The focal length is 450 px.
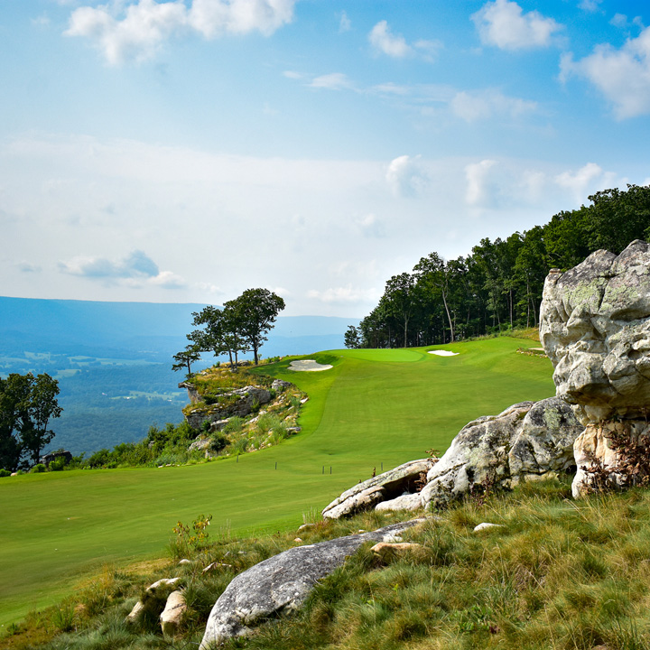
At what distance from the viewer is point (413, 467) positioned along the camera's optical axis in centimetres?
1143

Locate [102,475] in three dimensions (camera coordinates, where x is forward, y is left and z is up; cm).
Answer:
(2222, 1106, -747)

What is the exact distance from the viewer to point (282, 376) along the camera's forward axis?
168ft

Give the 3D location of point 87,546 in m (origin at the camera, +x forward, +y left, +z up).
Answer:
(11.44, 6.09, -5.67)

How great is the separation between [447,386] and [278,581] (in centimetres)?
3276

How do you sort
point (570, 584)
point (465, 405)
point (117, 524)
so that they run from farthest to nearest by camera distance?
point (465, 405) → point (117, 524) → point (570, 584)

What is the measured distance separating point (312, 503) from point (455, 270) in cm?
6691

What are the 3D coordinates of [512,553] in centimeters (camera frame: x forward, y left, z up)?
(517, -217, -265)

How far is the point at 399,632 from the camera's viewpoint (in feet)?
14.2

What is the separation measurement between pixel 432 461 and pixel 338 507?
262cm

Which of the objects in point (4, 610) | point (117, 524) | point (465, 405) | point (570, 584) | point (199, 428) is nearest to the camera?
point (570, 584)

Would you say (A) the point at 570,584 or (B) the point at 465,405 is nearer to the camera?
(A) the point at 570,584

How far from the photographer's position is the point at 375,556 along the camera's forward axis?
6.06 m

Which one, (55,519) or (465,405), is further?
(465,405)

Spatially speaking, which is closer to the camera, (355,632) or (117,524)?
(355,632)

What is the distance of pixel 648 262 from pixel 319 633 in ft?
21.8

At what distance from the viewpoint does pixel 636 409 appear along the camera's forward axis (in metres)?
6.71

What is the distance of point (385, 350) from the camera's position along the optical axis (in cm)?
6362

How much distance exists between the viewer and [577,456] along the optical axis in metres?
7.34

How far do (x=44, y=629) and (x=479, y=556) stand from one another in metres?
6.62

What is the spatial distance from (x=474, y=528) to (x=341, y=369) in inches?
1746

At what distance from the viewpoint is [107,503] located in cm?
1656

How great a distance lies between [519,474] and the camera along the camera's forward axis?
843cm
